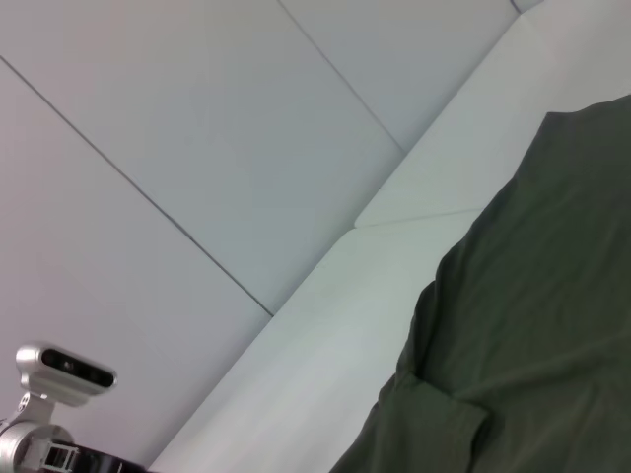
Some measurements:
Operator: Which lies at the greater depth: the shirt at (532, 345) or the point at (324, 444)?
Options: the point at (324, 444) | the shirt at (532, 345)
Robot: the point at (324, 444)
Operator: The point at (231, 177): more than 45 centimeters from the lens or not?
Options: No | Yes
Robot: Yes
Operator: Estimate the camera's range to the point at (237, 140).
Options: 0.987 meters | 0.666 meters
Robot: 0.987 meters
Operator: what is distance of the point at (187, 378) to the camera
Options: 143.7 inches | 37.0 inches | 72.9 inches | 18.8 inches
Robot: 37.0 inches
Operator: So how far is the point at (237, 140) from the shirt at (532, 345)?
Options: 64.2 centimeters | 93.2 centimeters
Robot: 64.2 centimeters
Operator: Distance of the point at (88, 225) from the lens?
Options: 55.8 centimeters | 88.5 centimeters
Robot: 88.5 centimeters
